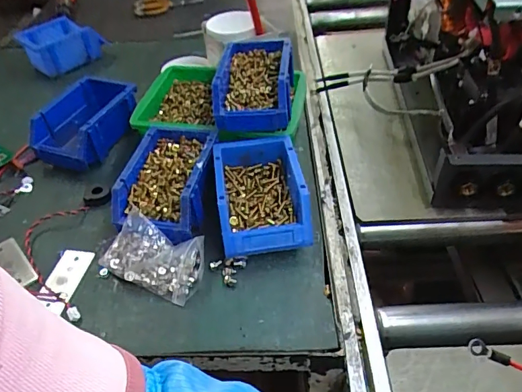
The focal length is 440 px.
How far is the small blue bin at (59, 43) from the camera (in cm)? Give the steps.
Edges: (31, 64), (98, 33)
Actual size ~ 15.9 cm
Apparent size = sqrt((98 - 31)**2 + (64 - 33)**2) = 74 px
Distance = focal length * actual size / apparent size = 440 * 15.9 / 74 = 94.5 cm
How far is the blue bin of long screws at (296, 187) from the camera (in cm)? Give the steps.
Edges: (255, 139), (270, 252)
Actual size ~ 15.0 cm
Apparent size = sqrt((270 - 255)**2 + (252 - 139)**2) = 114 px
Distance = focal length * actual size / apparent size = 440 * 15.0 / 114 = 57.9 cm
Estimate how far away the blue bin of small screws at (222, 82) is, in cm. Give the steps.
Edges: (252, 40), (252, 132)
Actual size ~ 14.0 cm
Apparent size = 132 - 40 = 92 px
Distance = focal length * actual size / apparent size = 440 * 14.0 / 92 = 67.0 cm
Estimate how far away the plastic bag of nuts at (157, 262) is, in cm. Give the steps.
Edges: (116, 235), (202, 277)
Actual size ~ 11.5 cm
Apparent size = sqrt((202 - 116)**2 + (277 - 235)**2) = 96 px
Distance = focal length * actual size / apparent size = 440 * 11.5 / 96 = 52.7 cm
